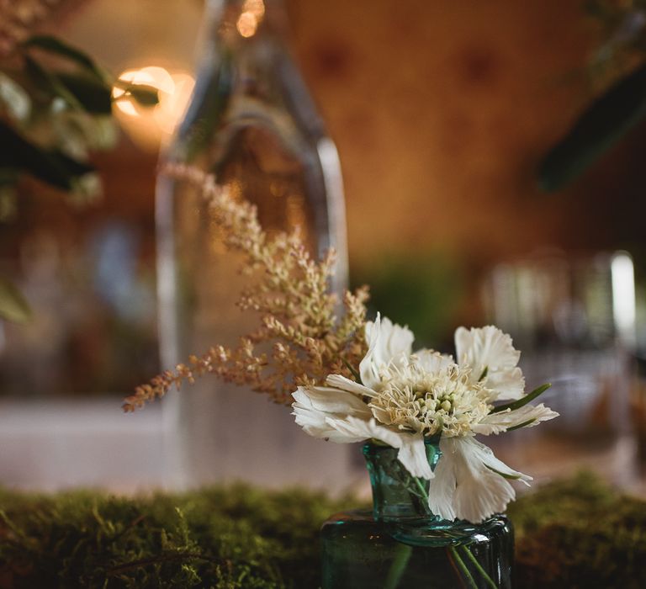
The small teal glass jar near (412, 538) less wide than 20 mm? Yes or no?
no
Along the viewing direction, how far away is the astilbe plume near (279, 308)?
about 308 mm
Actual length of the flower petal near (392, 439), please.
about 26 mm
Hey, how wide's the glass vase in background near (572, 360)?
about 61 mm
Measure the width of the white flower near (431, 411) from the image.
about 62 mm
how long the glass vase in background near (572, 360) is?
about 117 mm
